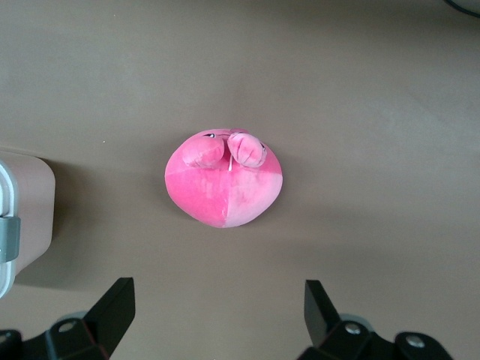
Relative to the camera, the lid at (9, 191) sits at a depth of 40.0cm.
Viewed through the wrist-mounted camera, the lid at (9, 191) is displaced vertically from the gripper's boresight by 1.8cm up.
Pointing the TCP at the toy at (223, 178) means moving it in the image up.
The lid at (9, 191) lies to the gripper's left.
